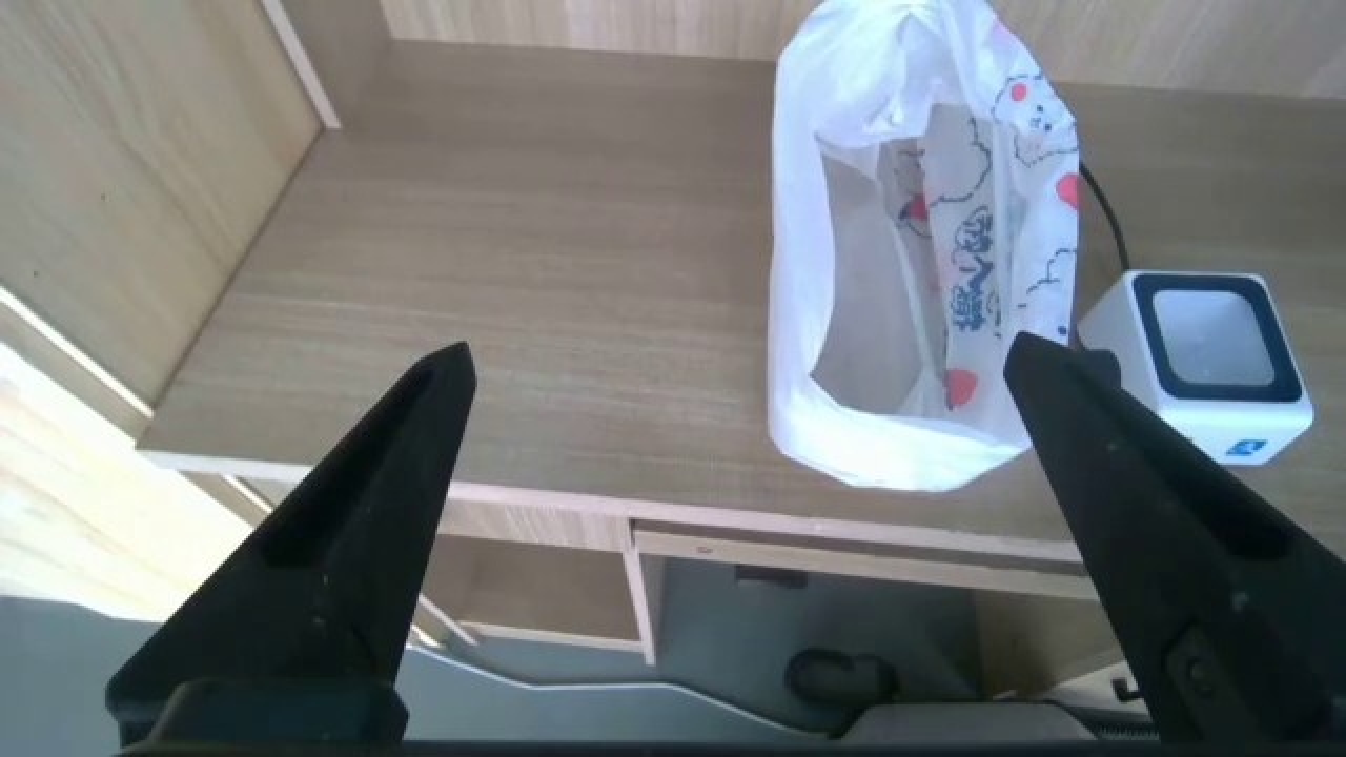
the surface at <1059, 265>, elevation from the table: 10.1 centimetres
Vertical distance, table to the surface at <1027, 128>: 11.1 centimetres
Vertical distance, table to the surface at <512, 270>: 0.0 centimetres
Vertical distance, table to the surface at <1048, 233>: 10.3 centimetres
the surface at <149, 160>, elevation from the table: 9.8 centimetres
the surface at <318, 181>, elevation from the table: 0.0 centimetres
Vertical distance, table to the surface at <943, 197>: 3.7 centimetres
